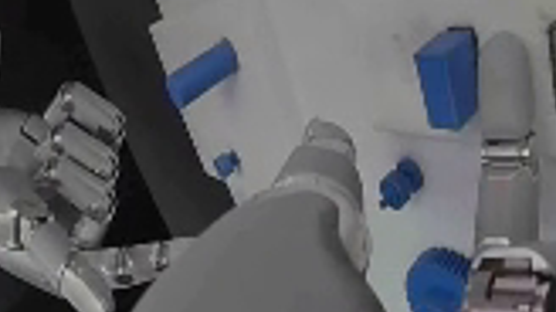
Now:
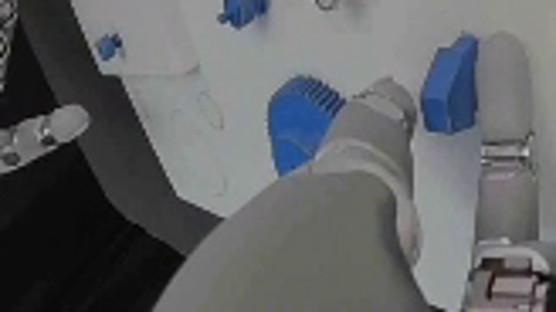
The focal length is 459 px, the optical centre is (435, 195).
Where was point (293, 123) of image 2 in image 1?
[433, 292]
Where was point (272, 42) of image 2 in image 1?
[421, 217]
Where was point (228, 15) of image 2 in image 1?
[387, 200]
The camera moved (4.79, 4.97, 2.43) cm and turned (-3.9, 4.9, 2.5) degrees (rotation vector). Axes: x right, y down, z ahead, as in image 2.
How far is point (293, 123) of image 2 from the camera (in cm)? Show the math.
Match in image 1: (433, 292)
Lens distortion: too large to triangulate
Estimated depth ≈ 19.8 cm
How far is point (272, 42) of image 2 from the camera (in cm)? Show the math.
Match in image 1: (421, 217)
Lens distortion: too large to triangulate
Estimated depth ≈ 19.9 cm
